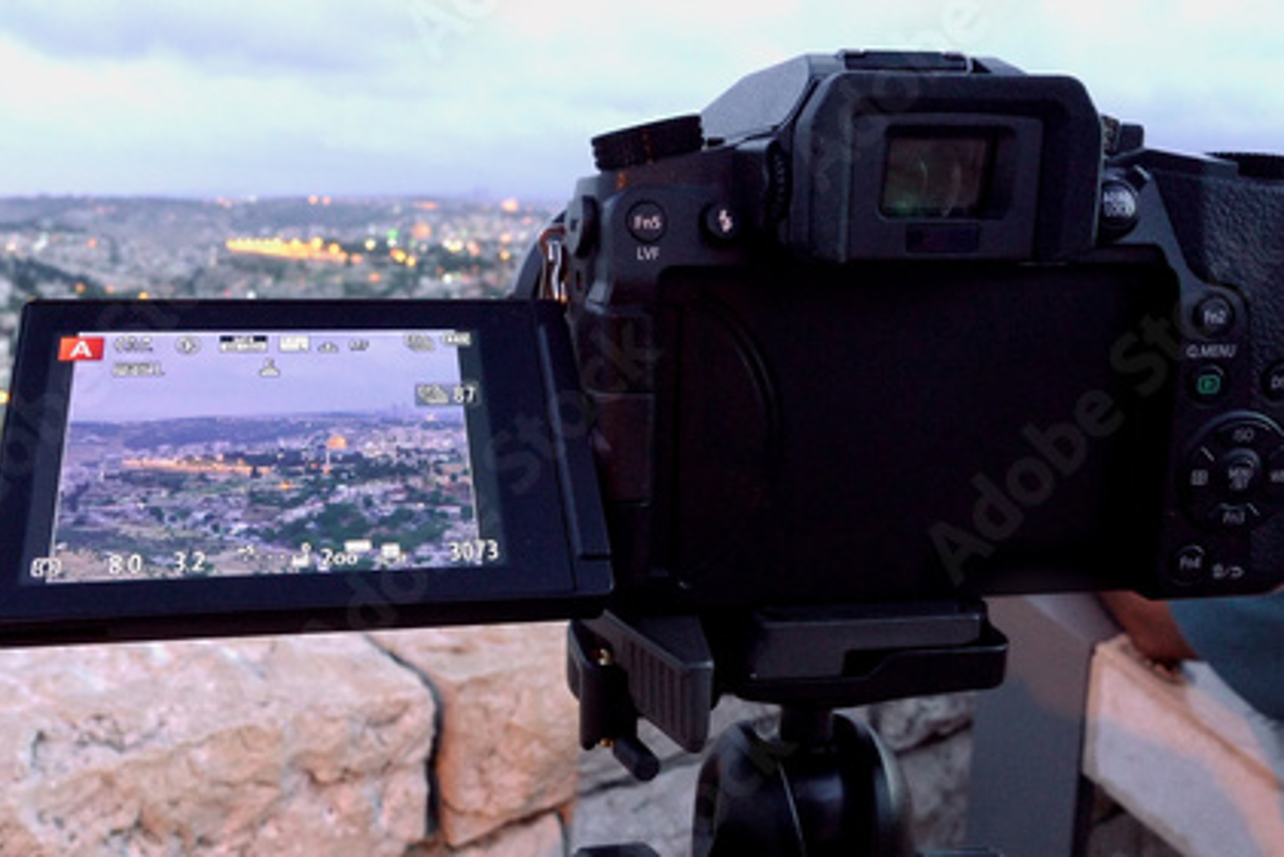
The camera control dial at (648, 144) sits 0.27 m from the camera.
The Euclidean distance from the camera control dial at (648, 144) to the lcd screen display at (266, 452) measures 0.07 m.
